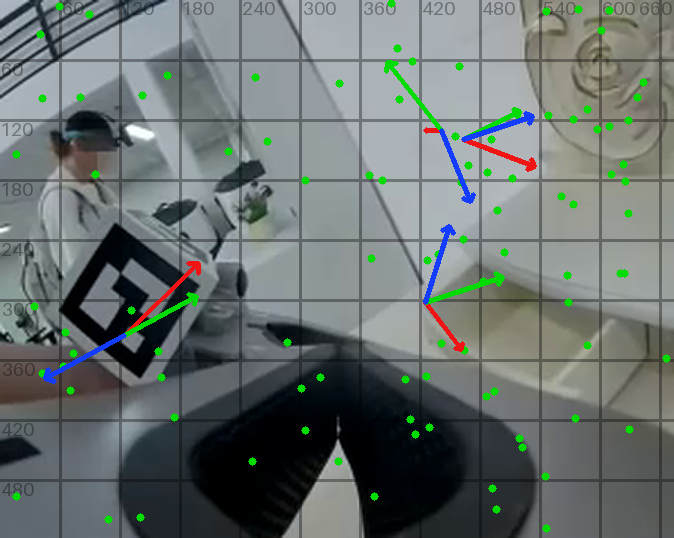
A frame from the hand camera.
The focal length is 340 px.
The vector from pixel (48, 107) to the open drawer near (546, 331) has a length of 352.5 cm.
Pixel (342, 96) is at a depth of 78.1 cm.
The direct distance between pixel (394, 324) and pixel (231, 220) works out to 199.4 cm.
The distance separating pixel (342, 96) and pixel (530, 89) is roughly 59.8 cm.
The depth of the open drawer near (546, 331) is 24.8 cm.
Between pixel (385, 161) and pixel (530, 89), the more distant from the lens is pixel (385, 161).
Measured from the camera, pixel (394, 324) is 40.7 cm away.
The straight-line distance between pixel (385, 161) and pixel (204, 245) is 170.9 cm.
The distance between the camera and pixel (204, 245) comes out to 217.4 cm.
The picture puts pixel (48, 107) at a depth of 218.1 cm.
